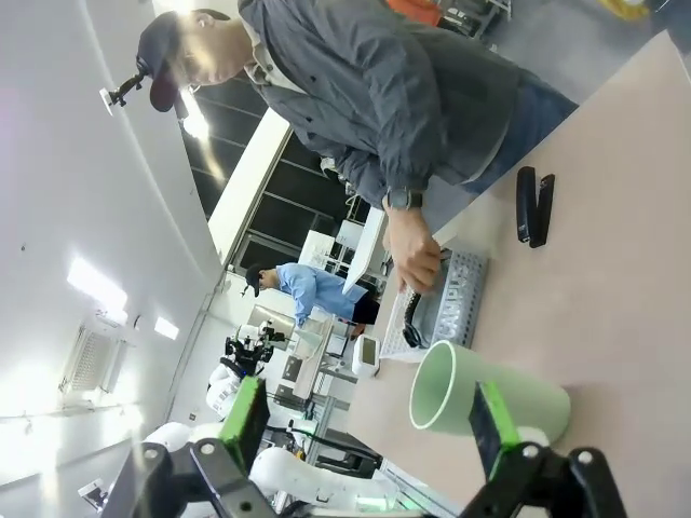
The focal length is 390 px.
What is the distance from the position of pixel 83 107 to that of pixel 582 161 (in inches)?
93.87

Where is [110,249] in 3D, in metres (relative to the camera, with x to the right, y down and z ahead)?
(-1.773, -0.137, 2.588)

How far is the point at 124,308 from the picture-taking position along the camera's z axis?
9.955 feet

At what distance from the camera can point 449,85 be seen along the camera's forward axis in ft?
2.343

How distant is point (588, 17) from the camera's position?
1924mm

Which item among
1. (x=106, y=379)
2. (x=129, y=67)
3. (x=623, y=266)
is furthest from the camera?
(x=106, y=379)

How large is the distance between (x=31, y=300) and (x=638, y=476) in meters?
2.622

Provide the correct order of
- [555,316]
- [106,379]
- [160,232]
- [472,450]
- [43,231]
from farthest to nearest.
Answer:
[160,232] > [106,379] > [43,231] > [472,450] > [555,316]

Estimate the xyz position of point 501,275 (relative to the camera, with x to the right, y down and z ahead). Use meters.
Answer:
(0.256, 0.013, 0.613)

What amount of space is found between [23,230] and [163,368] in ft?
10.504

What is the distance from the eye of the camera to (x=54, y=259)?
1937mm

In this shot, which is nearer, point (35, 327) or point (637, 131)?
point (637, 131)

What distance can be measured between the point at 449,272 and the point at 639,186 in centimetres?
38.9

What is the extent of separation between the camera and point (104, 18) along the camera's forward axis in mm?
1573

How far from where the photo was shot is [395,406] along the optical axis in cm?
86.7

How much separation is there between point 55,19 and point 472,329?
216.8 centimetres

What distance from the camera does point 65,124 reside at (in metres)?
1.668

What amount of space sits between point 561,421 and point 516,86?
67.0 cm

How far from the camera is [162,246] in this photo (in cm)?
349.8

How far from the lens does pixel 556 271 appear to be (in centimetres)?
46.2

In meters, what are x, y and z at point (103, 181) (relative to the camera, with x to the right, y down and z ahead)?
(-1.617, -0.573, 2.221)

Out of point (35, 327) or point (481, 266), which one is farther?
point (35, 327)

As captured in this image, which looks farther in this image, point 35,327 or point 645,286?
point 35,327
